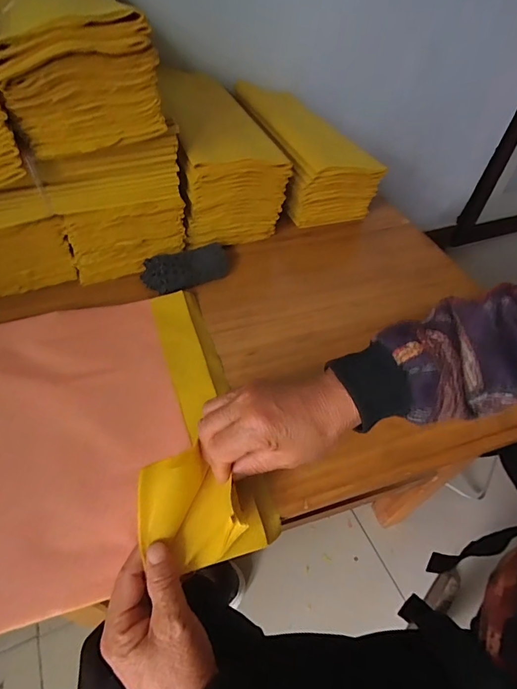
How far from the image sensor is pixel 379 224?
0.632 meters

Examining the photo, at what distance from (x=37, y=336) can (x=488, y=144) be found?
1266 millimetres

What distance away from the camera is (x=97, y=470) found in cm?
32.8

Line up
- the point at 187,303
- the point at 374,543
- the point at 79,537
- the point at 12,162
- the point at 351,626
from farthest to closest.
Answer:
the point at 374,543
the point at 351,626
the point at 187,303
the point at 12,162
the point at 79,537

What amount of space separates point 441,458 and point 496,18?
84.2 centimetres

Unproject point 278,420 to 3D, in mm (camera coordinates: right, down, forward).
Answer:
(14, 55, 282)

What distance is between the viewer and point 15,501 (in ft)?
0.991

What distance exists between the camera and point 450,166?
44.46 inches

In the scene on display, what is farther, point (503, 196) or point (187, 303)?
point (503, 196)

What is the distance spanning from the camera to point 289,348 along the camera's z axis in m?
0.454

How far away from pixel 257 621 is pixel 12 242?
2.233ft

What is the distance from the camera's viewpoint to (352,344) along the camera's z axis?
1.507ft

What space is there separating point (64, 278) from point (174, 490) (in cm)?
33.6

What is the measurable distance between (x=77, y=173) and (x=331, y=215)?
366 mm

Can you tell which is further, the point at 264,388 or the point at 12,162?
the point at 12,162

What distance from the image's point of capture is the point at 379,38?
0.578m

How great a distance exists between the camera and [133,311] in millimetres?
449

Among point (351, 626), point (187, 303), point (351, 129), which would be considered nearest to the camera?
point (187, 303)

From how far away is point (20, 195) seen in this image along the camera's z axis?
1.330ft

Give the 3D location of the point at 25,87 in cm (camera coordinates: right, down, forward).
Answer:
(-19.9, -22.0, 32.2)

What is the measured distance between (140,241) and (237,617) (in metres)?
0.434

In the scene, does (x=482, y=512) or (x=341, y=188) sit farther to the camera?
(x=482, y=512)

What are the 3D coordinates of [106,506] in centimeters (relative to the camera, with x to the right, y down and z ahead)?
(-12.5, 13.2, 31.1)
